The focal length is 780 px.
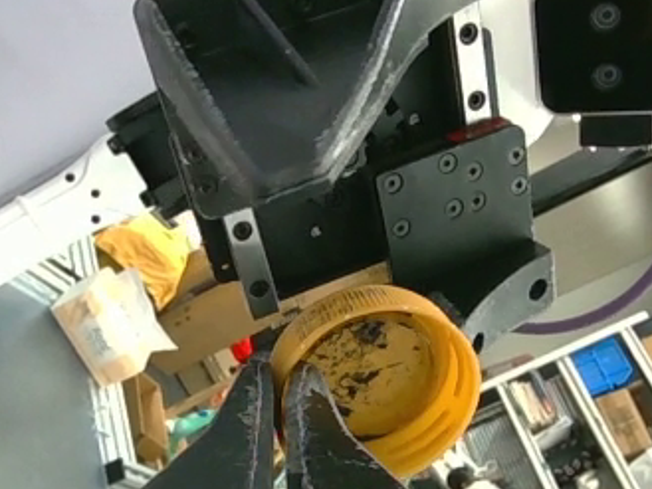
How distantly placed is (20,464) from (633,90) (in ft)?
2.50

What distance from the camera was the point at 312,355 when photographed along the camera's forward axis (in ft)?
0.48

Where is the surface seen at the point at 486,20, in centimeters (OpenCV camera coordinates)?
(4.8, -6.6, 23.7)

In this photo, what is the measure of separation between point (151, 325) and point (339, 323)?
0.95 meters

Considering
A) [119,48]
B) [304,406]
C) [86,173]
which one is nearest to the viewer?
[304,406]

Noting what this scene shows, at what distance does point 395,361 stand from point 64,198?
45.7cm

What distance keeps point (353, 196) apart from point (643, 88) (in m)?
0.09

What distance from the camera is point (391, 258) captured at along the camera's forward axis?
0.774ft

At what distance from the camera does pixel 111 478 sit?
952 mm

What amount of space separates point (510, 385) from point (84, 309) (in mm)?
3045

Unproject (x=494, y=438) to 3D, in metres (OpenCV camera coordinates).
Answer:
(0.808, 0.937, 3.741)

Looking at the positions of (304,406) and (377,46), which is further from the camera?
(377,46)

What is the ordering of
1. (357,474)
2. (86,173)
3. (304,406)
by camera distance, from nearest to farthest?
(357,474) → (304,406) → (86,173)

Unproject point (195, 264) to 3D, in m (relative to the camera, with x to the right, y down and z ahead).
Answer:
(-0.548, 0.084, 3.213)

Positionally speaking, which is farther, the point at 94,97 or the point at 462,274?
the point at 94,97

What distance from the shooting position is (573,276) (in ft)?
14.22

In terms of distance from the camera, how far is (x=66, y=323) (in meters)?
1.02

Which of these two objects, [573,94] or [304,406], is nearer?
[304,406]

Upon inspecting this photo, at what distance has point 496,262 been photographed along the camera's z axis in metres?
0.24

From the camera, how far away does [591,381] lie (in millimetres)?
3629

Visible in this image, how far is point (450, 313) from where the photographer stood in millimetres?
221

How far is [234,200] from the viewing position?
0.678 feet

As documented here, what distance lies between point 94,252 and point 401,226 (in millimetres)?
1077
